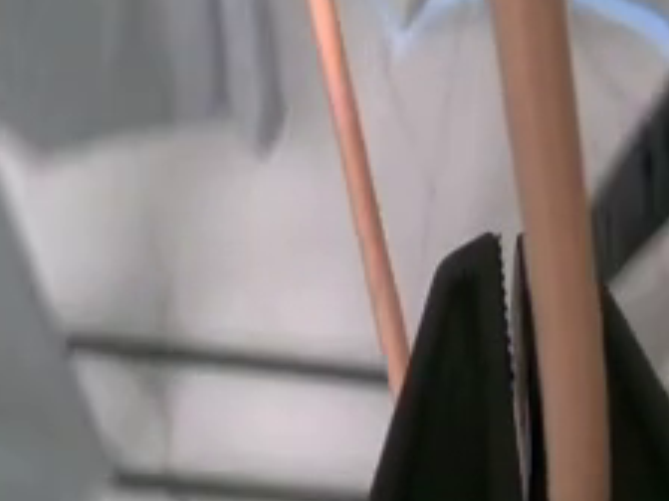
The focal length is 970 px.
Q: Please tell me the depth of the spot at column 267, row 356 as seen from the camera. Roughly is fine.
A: around 111 cm
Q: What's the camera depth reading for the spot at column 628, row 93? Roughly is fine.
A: around 128 cm
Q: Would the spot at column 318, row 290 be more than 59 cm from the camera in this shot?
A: yes
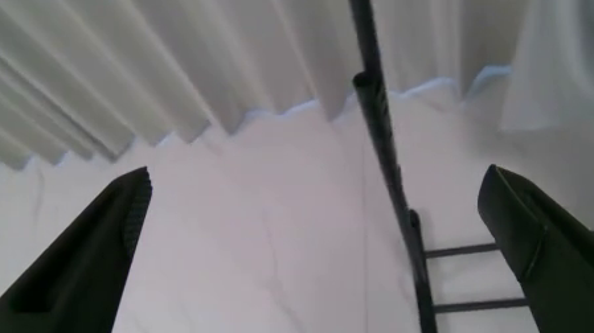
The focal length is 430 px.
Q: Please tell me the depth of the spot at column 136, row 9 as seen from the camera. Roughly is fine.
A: around 115 cm
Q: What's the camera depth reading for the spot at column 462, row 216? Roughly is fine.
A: around 115 cm
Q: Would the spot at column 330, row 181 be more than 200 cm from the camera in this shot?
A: no
